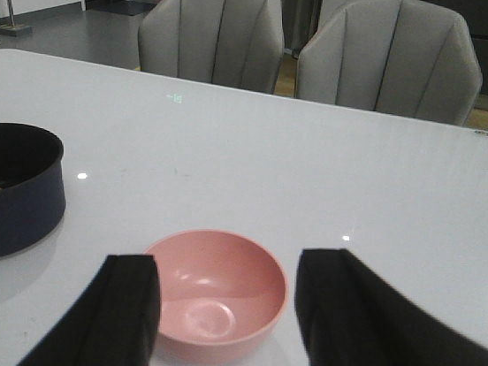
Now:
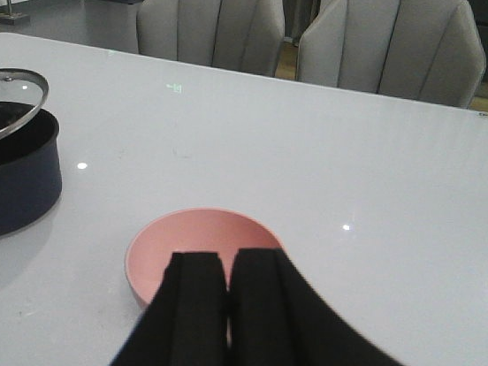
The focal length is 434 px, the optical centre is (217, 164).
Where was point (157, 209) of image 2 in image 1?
[159, 228]
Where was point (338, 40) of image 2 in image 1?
[336, 56]
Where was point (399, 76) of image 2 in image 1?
[396, 92]
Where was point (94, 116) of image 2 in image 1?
[96, 133]
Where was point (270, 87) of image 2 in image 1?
[269, 104]
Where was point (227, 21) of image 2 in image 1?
[227, 37]
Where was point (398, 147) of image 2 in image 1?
[395, 165]
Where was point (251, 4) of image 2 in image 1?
[251, 21]
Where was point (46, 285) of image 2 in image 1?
[50, 305]
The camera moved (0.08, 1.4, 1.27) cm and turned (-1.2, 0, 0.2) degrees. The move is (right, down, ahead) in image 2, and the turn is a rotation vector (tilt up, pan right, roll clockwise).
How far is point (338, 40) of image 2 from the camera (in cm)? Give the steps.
In image 1: (336, 56)
Lens distortion: small
With the camera's turn undone = (336, 56) rotated by (1.2, 0, -0.2) degrees = (336, 46)
Shift in y = 46 - 40 = 6 px, too small to triangulate
Depth by eye ≈ 122.1 cm
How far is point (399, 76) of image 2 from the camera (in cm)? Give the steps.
In image 1: (396, 92)
Lens distortion: small
With the camera's turn undone = (396, 92) rotated by (1.2, 0, -0.2) degrees = (396, 82)
Shift in y = 82 - 76 = 6 px, too small to triangulate
Depth by eye ≈ 122.1 cm
